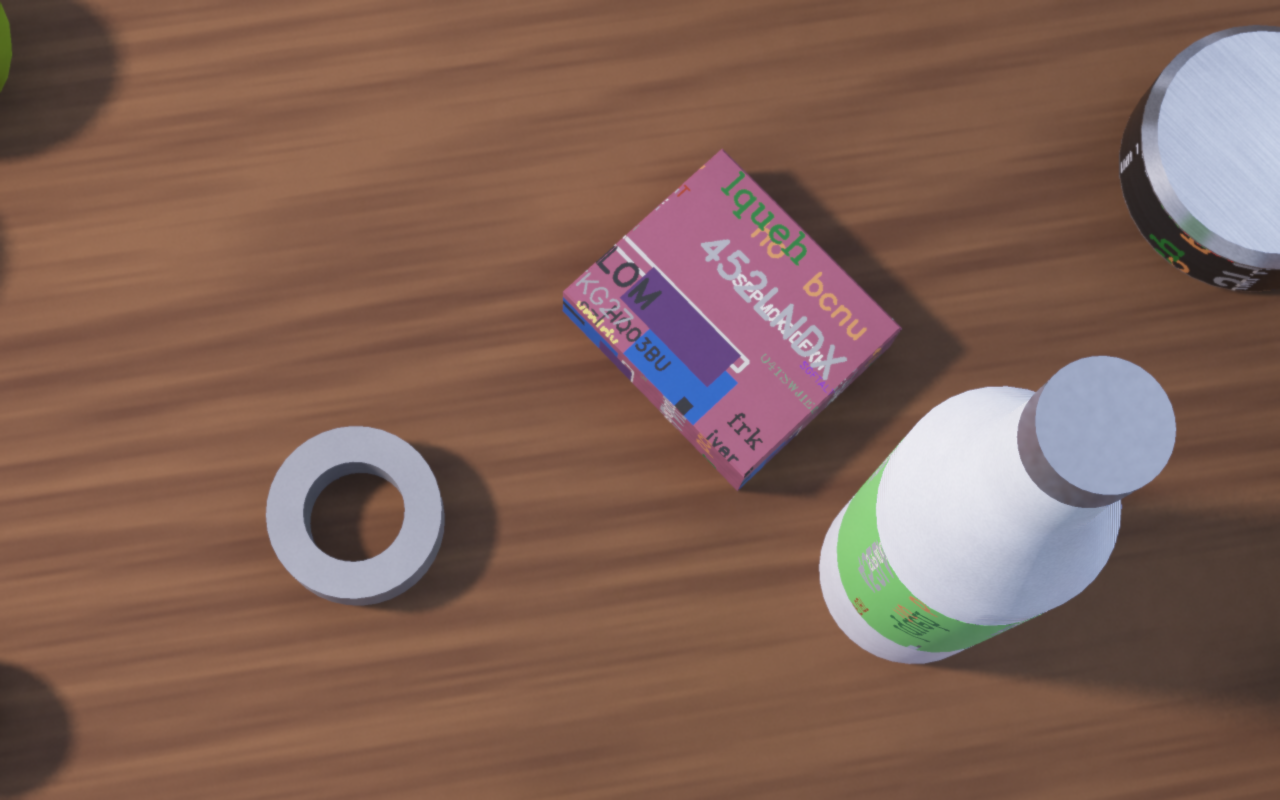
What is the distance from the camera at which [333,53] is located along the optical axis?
0.668 metres

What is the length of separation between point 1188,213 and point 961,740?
7.30 inches

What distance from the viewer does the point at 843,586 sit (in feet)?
1.950

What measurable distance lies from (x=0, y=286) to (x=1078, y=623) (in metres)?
0.372

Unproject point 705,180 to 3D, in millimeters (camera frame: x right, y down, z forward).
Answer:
(21, -72, 637)

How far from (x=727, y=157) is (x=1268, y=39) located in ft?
0.604

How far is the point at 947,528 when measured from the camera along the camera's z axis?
18.87 inches

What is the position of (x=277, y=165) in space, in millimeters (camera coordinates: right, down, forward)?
(-122, -79, 658)

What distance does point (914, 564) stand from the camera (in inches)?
19.58

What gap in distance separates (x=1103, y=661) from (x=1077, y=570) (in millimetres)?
161

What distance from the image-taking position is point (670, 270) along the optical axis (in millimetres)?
630

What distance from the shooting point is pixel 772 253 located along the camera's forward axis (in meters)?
0.633

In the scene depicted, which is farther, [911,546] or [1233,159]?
[1233,159]

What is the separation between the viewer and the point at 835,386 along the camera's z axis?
2.046 feet

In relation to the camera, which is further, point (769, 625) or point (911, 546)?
point (769, 625)

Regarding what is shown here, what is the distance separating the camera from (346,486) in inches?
25.01

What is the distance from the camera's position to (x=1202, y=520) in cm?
64.5

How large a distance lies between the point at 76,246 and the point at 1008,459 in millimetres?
349

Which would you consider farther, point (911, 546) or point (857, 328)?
point (857, 328)

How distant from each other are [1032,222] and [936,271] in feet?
0.125

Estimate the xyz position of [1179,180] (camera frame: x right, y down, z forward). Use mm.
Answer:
(175, -71, 634)
